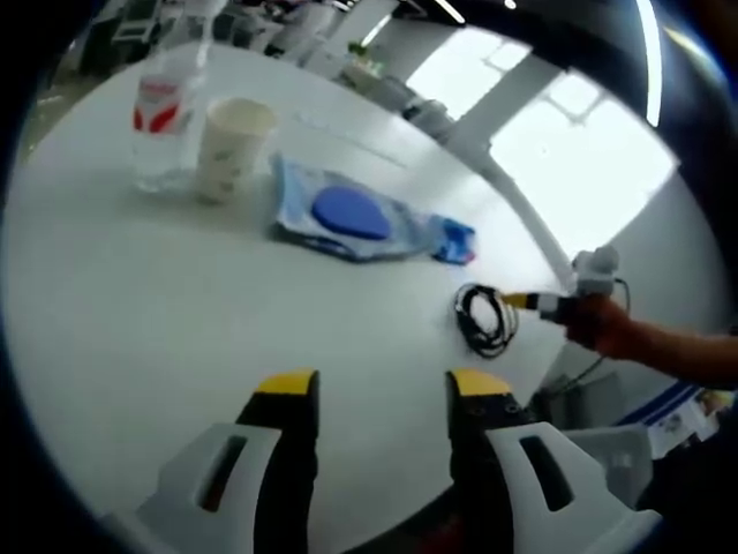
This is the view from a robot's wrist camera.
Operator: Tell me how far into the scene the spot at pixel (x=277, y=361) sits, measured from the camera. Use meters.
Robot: 0.149 m
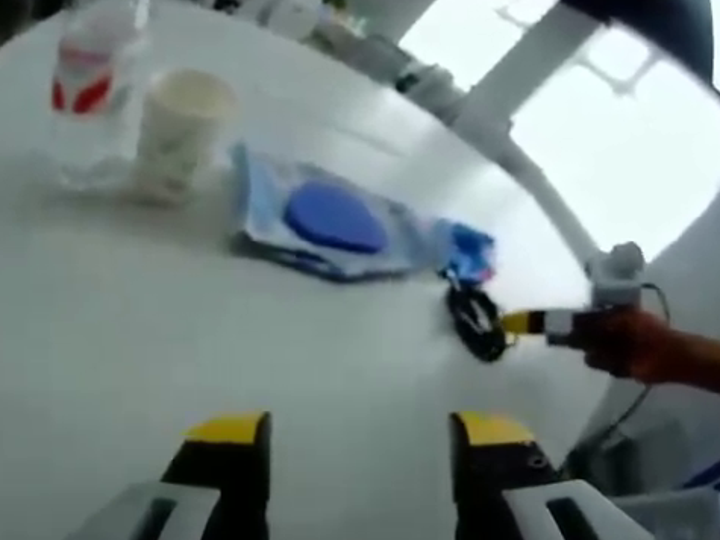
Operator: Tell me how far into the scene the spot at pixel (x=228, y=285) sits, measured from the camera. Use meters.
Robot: 0.194 m
